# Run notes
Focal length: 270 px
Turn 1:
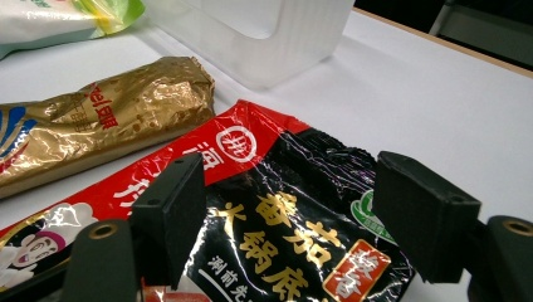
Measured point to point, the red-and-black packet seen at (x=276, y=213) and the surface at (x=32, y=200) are 5.9 inches apart.
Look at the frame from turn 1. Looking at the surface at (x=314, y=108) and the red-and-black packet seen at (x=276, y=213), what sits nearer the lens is the red-and-black packet seen at (x=276, y=213).
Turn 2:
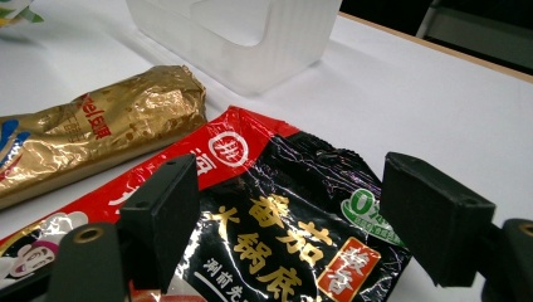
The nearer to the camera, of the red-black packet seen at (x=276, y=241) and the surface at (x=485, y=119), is the red-black packet seen at (x=276, y=241).
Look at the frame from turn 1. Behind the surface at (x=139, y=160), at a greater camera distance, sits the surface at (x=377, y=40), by 8.0 inches.
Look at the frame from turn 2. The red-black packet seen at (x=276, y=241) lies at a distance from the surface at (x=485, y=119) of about 10.2 inches.
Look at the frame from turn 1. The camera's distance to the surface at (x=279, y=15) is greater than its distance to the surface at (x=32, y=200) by 1.3 inches.
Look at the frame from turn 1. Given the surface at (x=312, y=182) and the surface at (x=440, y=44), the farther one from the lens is the surface at (x=440, y=44).
